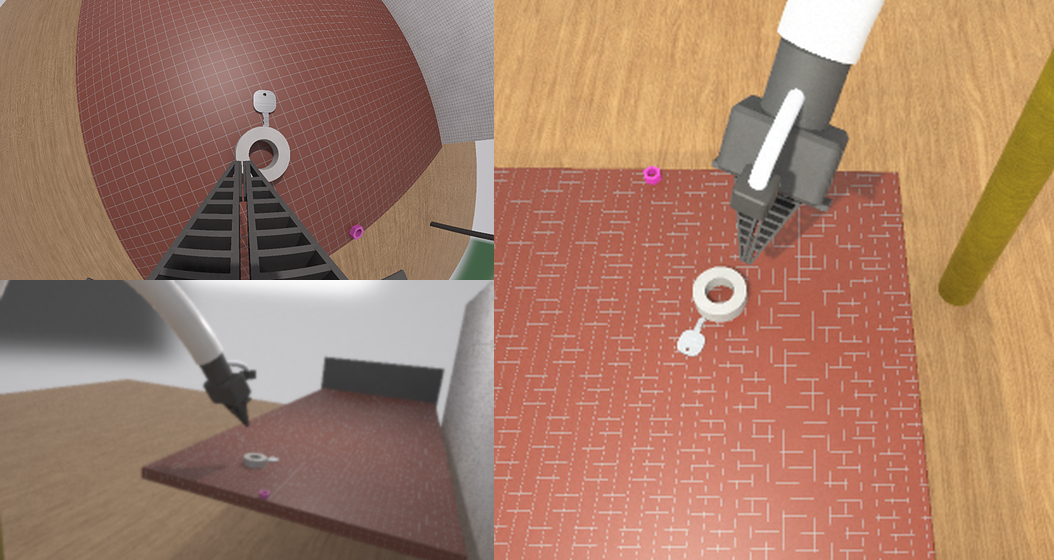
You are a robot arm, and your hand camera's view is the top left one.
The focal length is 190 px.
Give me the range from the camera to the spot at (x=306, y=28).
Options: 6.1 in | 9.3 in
9.3 in
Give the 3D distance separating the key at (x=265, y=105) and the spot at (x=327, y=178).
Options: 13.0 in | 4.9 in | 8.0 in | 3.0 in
4.9 in
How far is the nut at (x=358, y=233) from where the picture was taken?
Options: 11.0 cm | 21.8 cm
21.8 cm
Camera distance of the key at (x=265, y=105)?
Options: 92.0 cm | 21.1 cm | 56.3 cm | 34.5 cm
21.1 cm
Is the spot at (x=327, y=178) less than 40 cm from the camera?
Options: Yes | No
Yes
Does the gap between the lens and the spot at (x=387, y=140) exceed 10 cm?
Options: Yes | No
Yes
